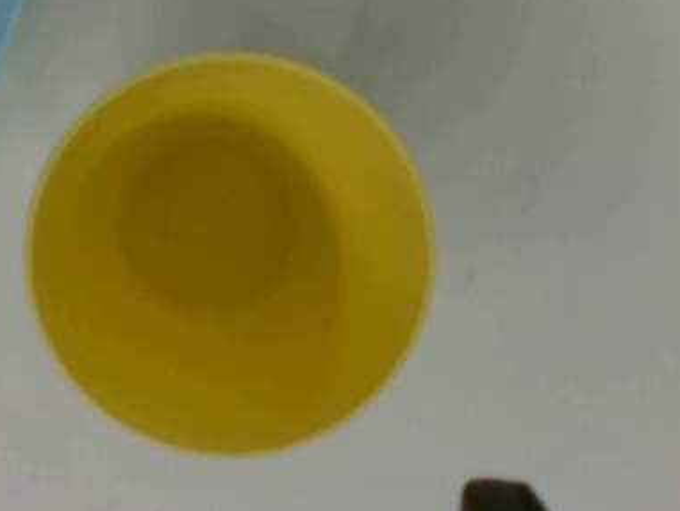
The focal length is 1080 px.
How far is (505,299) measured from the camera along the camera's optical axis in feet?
1.055

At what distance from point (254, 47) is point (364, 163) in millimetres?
61

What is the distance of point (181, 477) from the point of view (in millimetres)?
314

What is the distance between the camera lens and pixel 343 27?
0.301 meters

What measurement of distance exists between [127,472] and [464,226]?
0.122m

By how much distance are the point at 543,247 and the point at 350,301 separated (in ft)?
0.249

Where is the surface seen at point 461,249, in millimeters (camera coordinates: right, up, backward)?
(35, 2, -317)

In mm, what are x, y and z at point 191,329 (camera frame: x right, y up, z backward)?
(-40, -20, -289)

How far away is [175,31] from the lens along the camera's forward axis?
293mm

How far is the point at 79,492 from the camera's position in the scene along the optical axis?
30.9cm

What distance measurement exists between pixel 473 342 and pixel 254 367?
81 millimetres

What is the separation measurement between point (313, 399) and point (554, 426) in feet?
0.361

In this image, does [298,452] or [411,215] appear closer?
[411,215]

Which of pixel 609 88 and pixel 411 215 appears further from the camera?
pixel 609 88

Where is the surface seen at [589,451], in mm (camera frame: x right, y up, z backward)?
(75, -59, -334)

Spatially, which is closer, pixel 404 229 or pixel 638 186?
pixel 404 229

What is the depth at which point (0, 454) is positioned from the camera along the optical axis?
303 millimetres

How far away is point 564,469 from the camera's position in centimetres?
33.3

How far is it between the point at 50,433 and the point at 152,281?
0.179 feet

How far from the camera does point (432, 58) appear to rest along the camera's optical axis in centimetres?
30.7

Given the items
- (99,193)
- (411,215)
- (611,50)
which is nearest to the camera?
(411,215)

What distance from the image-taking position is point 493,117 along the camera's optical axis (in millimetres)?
313

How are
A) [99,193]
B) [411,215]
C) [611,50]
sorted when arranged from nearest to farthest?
[411,215], [99,193], [611,50]
